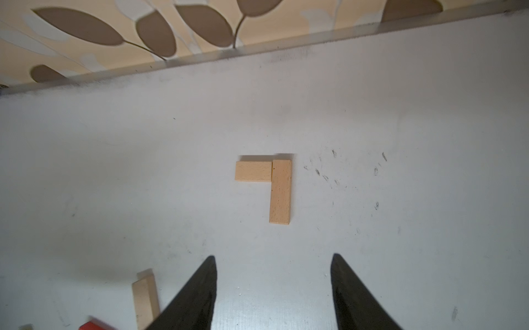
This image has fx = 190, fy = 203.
distance, fingertips to the short block at (253, 170) (meters) = 0.199
measured fingertip distance to the long block at (281, 191) (meters) = 0.181
